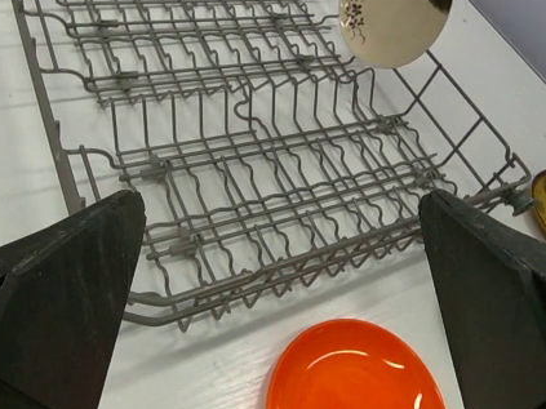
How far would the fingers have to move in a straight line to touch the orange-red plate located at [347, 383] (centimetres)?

roughly 31.8 cm

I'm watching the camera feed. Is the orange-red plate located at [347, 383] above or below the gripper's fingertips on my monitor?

The orange-red plate located at [347, 383] appears below the gripper's fingertips in the camera image.

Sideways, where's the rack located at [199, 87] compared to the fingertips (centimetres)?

10.8 cm to the left, approximately.

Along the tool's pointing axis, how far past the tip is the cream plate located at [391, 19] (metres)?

Estimated 0.366 m.

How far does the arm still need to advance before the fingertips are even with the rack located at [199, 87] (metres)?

0.325 m forward.

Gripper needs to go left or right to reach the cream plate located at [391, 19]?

The cream plate located at [391, 19]? right.

